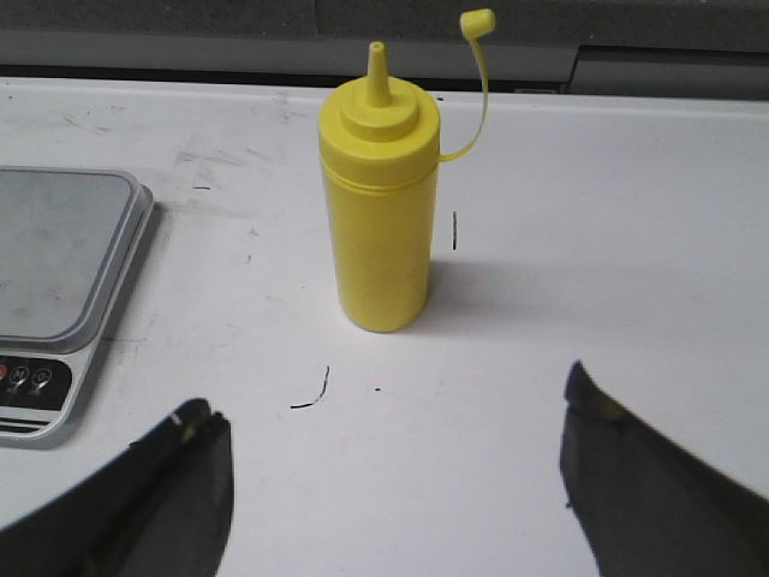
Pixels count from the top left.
Measure the gap from the fingertips to the scale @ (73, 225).
Answer: ~372mm
how do i move the hand so it points straight at the bottle, left/right and up/down
Answer: 5mm to the left, 41mm up
What's the approach-axis offset to the bottle from the fingertips?
Answer: ~180mm
